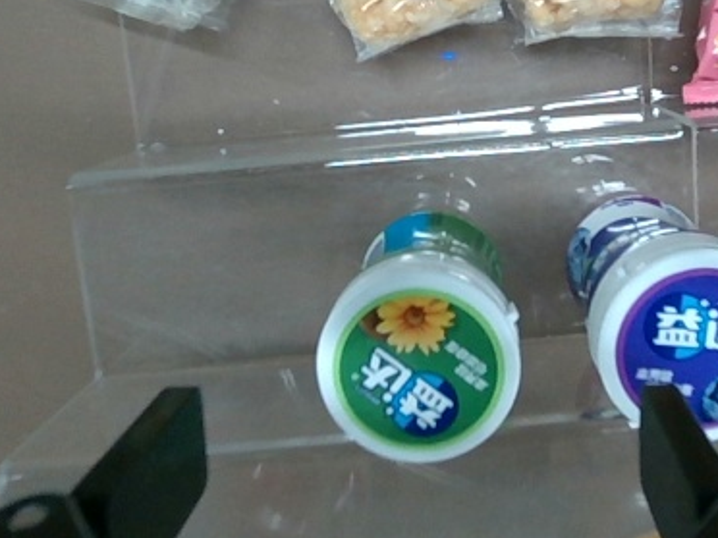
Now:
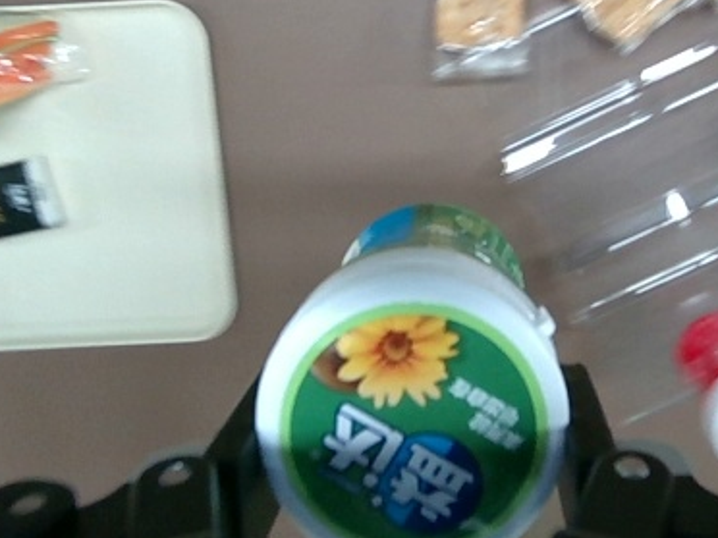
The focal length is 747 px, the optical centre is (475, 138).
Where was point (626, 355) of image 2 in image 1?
[242, 522]
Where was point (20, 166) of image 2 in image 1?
out of view
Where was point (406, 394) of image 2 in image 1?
moved
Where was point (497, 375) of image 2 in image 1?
moved
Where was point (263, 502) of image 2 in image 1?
on the gripper
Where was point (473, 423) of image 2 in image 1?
moved
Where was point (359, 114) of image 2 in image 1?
out of view
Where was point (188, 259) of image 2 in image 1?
out of view
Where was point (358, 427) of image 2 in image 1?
moved
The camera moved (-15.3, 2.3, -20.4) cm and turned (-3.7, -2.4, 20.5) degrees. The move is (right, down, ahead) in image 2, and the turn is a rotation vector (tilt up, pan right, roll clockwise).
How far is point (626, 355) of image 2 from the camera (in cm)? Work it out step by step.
In image 1: (242, 522)
Lens distortion: small
Without the rotation = (242, 522) rotated by (3.7, 2.4, -20.5) degrees = (416, 510)
Parallax in x = 416 - 626 = -210 px
Pixels from centre = 416 - 475 = -59 px
Depth = (focal length * move right - pixels from centre * move ahead) / parallax = (747 * (-15.3) - (-59) * (-20.4)) / (-210) = (-11429.1 - 1203.6) / (-210) = -12632.7 / (-210) = 60.2 cm
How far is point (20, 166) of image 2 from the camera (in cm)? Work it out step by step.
In image 1: out of view, so can't triangulate
Depth by eye ≈ 54.5 cm
